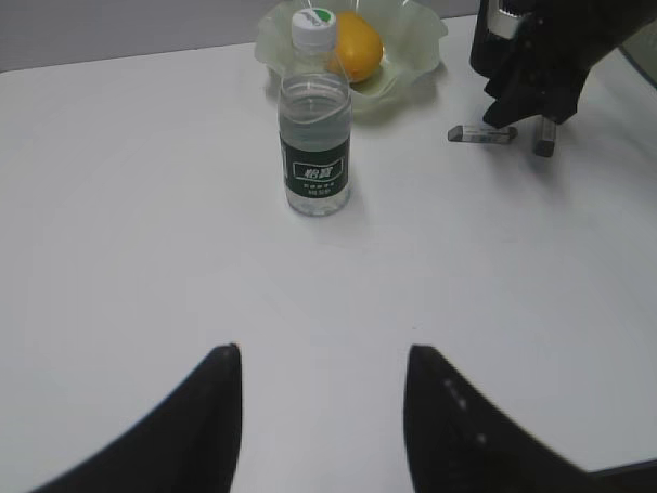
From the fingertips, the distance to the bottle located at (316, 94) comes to 31cm.
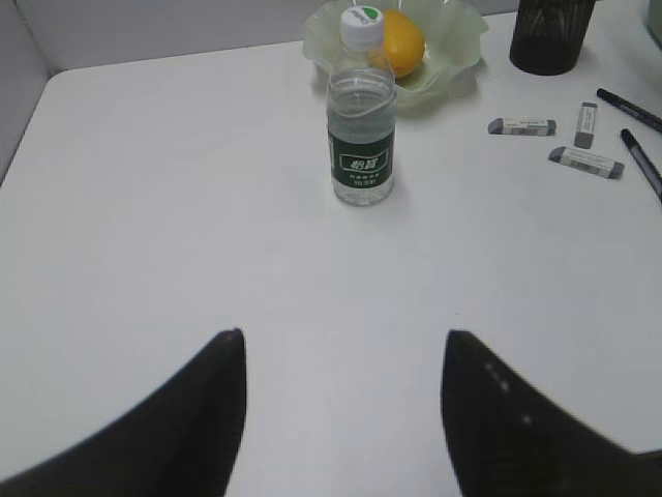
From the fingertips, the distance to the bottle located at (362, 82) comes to 32cm.
